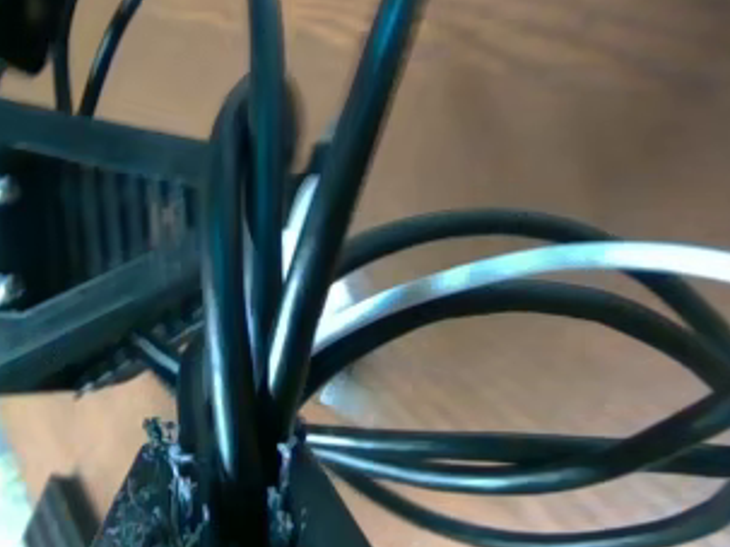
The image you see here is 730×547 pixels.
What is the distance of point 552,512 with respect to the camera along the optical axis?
0.324 m

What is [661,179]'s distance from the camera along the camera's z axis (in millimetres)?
331

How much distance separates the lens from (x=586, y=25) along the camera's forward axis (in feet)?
1.243

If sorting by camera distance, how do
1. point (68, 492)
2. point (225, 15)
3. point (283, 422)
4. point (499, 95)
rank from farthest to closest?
point (225, 15), point (68, 492), point (499, 95), point (283, 422)

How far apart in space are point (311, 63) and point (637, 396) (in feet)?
1.053

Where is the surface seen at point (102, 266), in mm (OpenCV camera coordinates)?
(-54, -1, 156)

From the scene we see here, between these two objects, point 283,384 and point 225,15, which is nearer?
point 283,384

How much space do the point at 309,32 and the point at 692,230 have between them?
323mm

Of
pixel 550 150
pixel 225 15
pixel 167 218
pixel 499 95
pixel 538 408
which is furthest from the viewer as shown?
pixel 225 15

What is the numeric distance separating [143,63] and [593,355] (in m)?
0.588

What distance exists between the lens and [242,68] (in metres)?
0.607

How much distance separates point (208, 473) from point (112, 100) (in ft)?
2.563

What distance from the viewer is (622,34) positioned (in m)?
0.363

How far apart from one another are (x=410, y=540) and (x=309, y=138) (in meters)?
0.260

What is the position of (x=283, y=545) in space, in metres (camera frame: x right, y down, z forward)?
(-0.008, 0.027, 0.079)

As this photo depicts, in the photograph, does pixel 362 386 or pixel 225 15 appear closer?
pixel 362 386

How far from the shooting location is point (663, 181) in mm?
330

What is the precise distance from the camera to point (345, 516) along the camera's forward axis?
0.075 m

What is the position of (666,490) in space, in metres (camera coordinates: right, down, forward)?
(0.100, 0.074, 0.298)

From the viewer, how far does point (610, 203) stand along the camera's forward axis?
34.4 centimetres

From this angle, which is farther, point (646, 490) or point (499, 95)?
point (499, 95)

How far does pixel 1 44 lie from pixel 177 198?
0.075 meters

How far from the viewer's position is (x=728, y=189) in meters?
0.312
